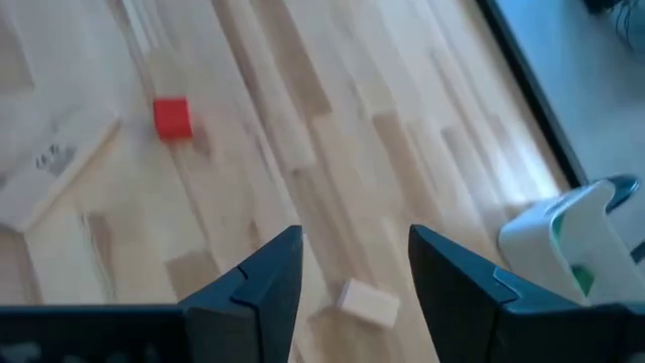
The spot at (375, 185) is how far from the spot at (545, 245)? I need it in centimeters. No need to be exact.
20
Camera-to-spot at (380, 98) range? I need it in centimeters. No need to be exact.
42
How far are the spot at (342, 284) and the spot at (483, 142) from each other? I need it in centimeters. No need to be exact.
29
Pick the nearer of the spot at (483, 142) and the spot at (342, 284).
spot at (342, 284)
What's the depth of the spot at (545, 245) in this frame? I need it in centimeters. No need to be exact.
36
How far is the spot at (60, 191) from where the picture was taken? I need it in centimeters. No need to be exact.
28
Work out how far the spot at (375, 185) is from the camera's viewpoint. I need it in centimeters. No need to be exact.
39
